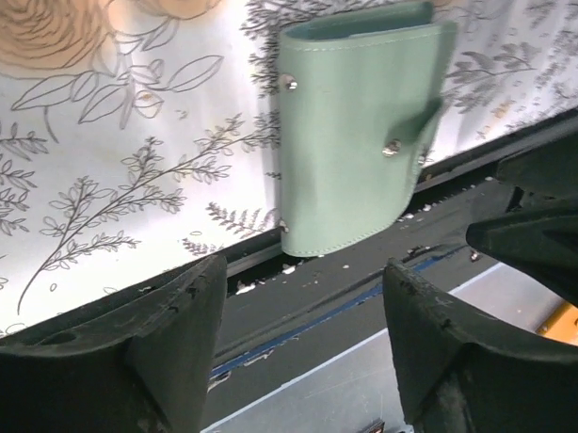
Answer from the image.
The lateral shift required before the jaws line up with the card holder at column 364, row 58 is 0.023 m right.
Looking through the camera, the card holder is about 0.146 m away.
